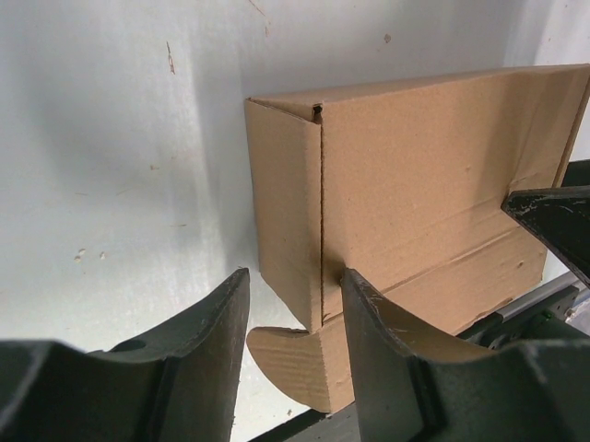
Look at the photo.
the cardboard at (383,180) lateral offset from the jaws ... 3.5cm right.
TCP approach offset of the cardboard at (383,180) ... 1.5cm.
